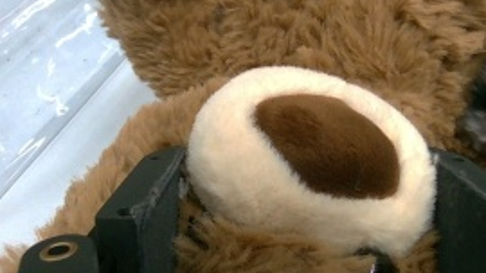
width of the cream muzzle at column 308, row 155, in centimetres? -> Close to 4.0 centimetres.
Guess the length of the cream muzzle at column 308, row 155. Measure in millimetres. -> Roughly 59 millimetres.
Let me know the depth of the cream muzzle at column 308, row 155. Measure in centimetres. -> I'd estimate 8.9 centimetres.
